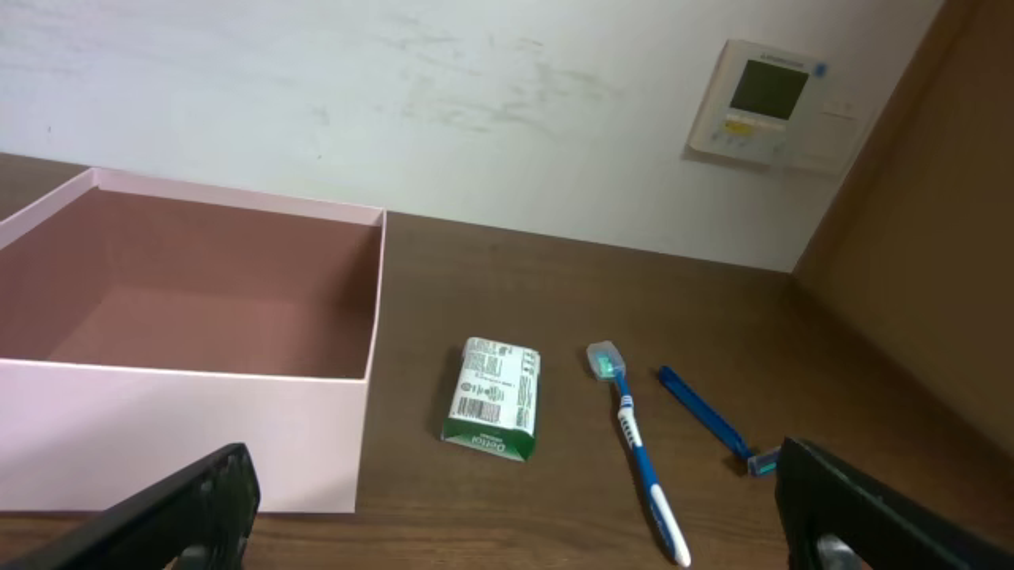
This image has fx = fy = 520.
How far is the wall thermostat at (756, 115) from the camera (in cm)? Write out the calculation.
Physical size: about 12.2 cm
Edges: (745, 159), (773, 50)
Size in pixels = sqrt((773 - 745)^2 + (159 - 50)^2) = 113 px
Distance from the camera = focal length * physical size / size in pixels = 520 * 12.2 / 113 = 56.1 cm
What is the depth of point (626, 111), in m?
0.59
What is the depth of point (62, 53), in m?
0.49
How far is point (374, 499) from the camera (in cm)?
27.8
